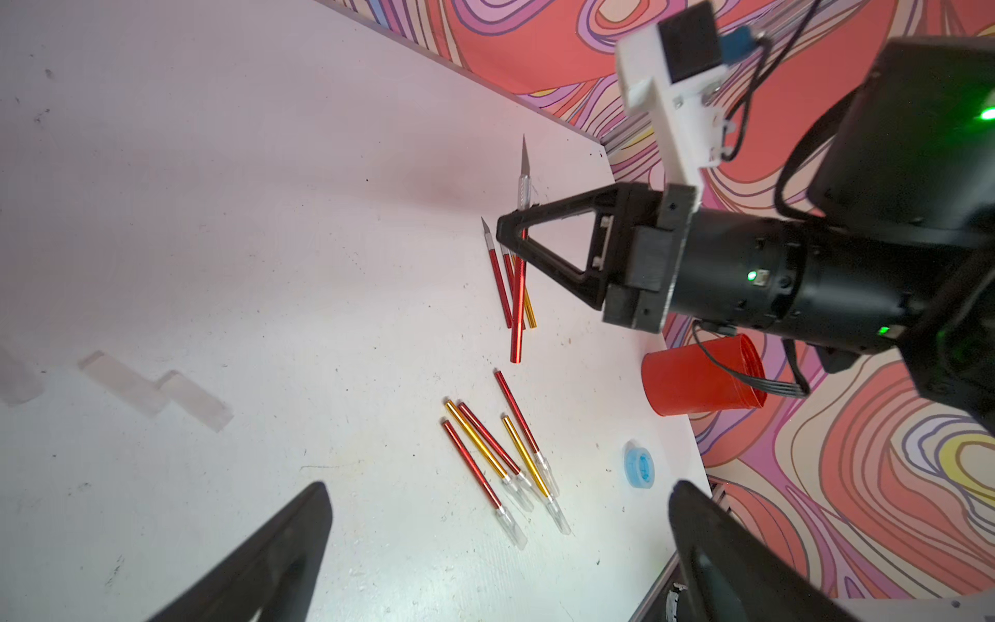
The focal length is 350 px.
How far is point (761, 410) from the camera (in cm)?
63.6
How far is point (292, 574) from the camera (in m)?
0.081
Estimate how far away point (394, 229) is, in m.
0.350
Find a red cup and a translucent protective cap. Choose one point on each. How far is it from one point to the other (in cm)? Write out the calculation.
Red cup: pixel (685, 385), depth ≈ 54.6 cm
Translucent protective cap: pixel (506, 519), depth ≈ 33.1 cm
Offset across the image ≈ 29.6 cm
Depth offset = 54.6 − 33.1 = 21.5 cm
Distance = √(offset across the image² + depth offset²) = √(29.6² + 21.5²) = 36.6 cm
